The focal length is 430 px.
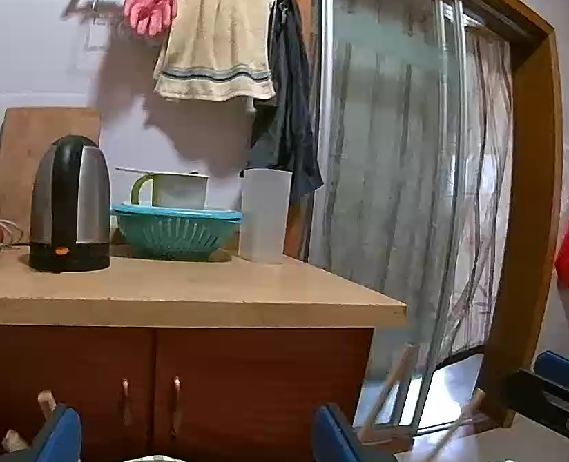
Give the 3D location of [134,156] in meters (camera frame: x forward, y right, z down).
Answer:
(1.033, -0.371, -0.198)

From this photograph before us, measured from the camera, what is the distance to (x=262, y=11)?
1061 millimetres

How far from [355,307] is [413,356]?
3.973 feet

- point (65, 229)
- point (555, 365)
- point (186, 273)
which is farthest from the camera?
point (186, 273)

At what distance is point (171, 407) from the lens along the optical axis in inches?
22.02

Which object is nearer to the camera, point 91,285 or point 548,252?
point 91,285

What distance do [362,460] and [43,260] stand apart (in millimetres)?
668

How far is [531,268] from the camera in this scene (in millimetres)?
1850

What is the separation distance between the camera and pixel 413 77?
5.569ft

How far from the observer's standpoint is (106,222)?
691mm

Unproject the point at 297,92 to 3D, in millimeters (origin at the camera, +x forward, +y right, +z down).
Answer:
(1091, 45, -368)

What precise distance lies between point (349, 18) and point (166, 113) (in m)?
0.942

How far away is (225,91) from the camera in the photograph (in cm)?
101.2

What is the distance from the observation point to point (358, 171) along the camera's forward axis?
162.9cm

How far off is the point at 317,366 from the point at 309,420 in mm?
100

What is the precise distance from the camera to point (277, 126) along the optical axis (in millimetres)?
1082

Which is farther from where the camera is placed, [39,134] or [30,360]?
[39,134]

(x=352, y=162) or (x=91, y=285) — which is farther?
(x=352, y=162)

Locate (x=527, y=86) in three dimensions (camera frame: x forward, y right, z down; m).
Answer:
(1.886, 1.299, -0.797)

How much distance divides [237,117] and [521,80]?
66.59 inches

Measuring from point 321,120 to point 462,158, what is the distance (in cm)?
65.5

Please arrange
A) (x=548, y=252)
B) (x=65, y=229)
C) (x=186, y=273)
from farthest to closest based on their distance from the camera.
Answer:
(x=548, y=252) → (x=186, y=273) → (x=65, y=229)

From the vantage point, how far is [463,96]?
1.595 m
